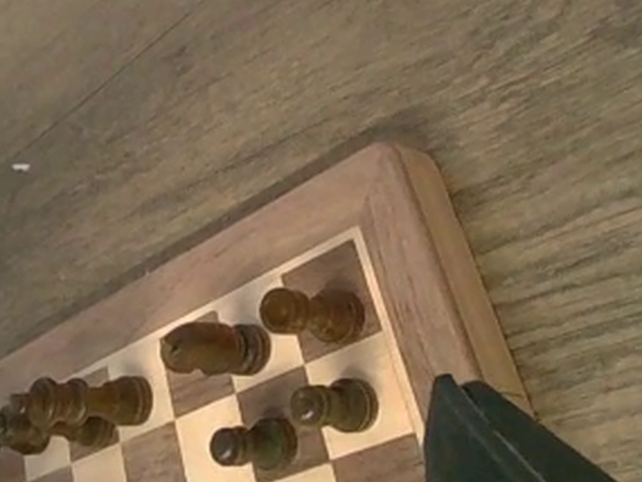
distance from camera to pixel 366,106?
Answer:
31.4 cm
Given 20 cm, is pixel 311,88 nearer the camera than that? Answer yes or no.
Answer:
no
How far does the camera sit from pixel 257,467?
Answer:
28.3 cm
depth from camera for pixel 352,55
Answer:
32.0 cm
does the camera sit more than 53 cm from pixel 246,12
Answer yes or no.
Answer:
no
